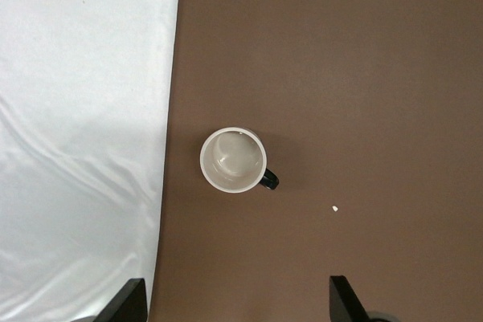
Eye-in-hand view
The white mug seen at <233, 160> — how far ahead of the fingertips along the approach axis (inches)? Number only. 14.5
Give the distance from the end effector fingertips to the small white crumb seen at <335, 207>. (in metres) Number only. 0.402
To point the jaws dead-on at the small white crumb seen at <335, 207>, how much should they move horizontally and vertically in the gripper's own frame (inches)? right by 5.8, down by 2.0
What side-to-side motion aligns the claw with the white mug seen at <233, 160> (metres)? left by 0.029
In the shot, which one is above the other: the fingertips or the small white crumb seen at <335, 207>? the small white crumb seen at <335, 207>
